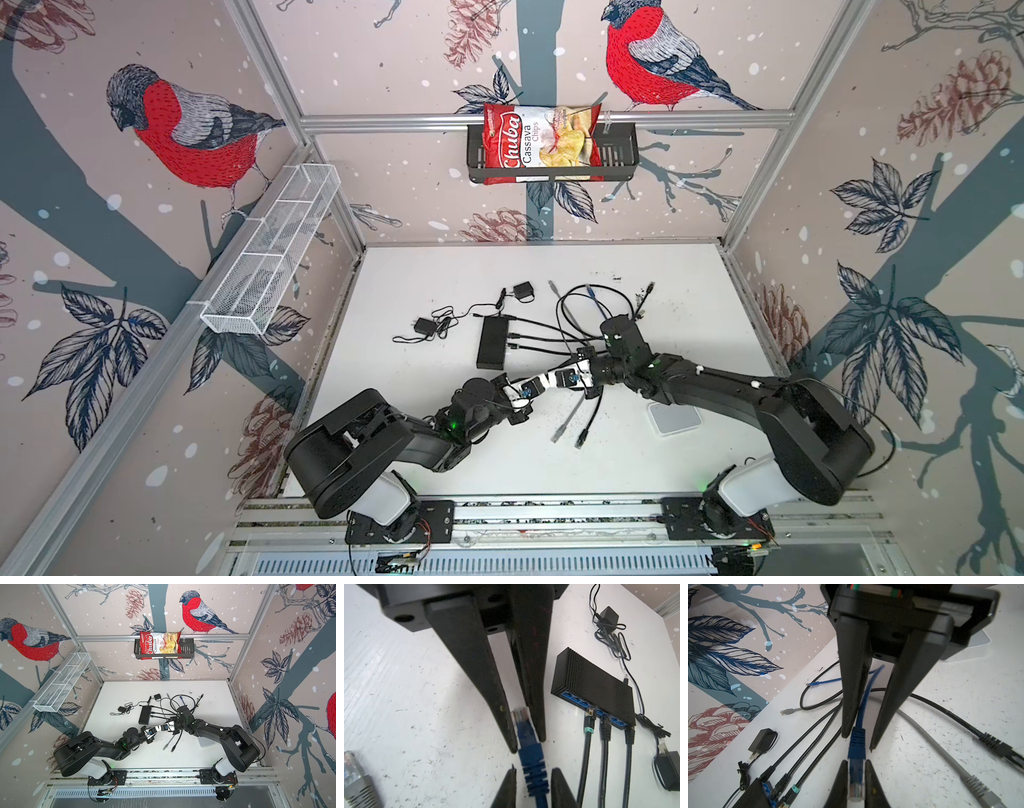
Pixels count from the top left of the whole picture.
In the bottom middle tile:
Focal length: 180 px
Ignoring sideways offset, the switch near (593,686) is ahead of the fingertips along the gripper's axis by 16.2 cm.
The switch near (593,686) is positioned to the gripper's right.
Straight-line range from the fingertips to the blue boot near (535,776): 0.5 cm.
